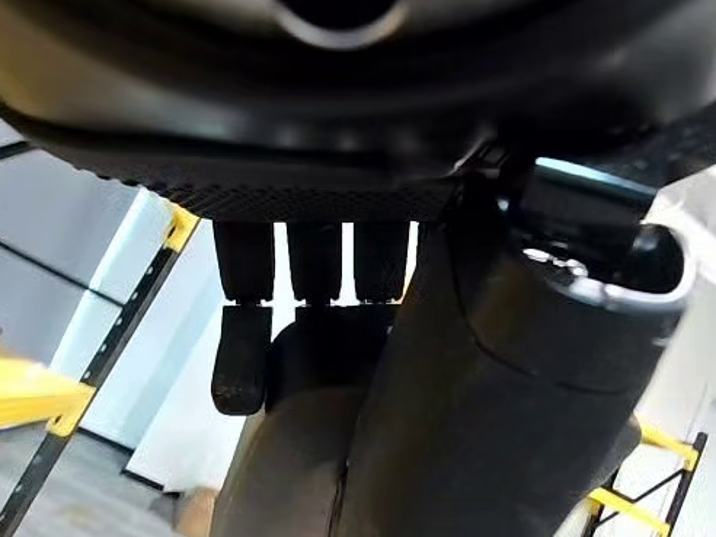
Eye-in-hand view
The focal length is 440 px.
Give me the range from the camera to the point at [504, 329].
About 0.061 m.

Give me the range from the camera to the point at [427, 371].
About 0.069 m.

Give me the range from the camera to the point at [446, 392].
About 0.067 m.

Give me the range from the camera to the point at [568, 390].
About 0.062 m.

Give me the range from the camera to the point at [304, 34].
About 0.049 m.

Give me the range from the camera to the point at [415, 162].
About 0.062 m.

